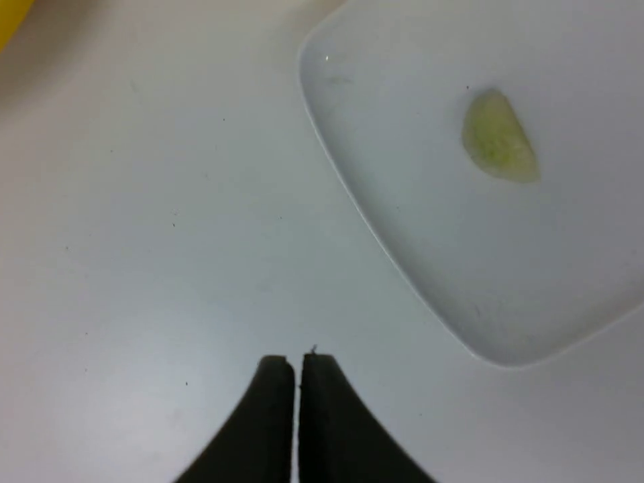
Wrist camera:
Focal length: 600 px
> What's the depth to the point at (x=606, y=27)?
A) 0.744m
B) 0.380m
B
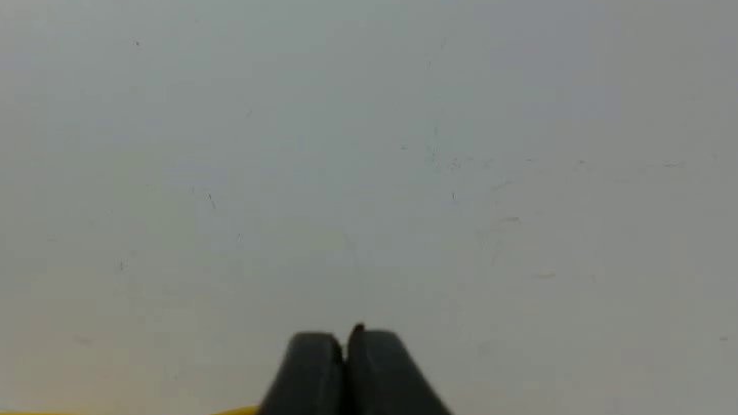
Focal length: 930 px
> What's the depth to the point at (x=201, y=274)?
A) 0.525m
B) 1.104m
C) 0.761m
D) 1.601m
C
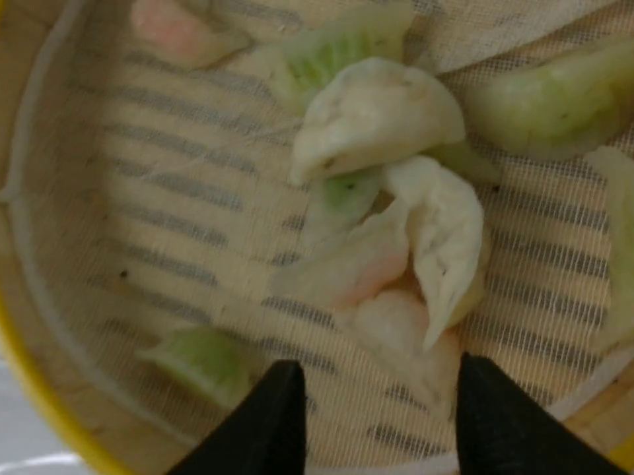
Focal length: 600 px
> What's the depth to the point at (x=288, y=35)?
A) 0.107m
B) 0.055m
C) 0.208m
C
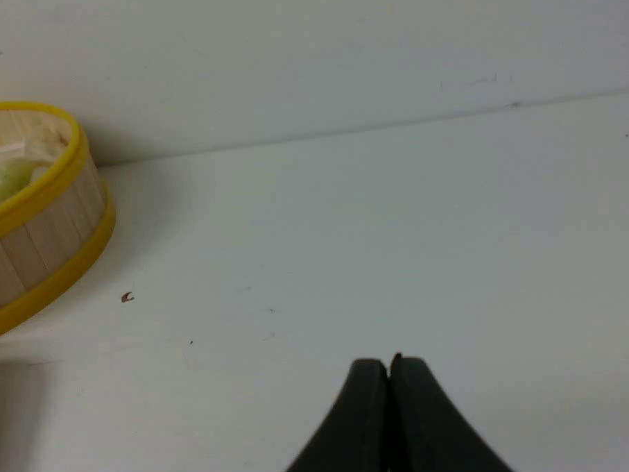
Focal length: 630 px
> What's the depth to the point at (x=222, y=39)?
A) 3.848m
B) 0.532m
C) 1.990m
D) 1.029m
B
